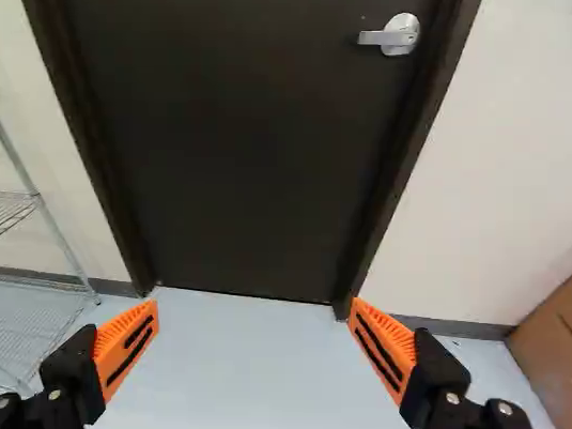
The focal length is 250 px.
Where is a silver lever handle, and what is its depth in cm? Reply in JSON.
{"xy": [390, 35], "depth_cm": 53.8}
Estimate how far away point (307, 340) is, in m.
1.030
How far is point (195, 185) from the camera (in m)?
0.887
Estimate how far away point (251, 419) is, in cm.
81.7
